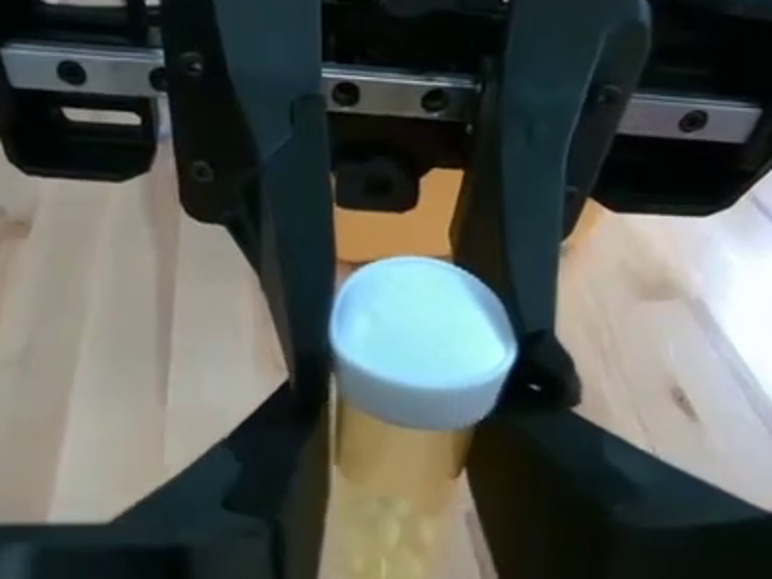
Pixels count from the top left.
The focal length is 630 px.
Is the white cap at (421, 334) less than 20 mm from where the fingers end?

No.

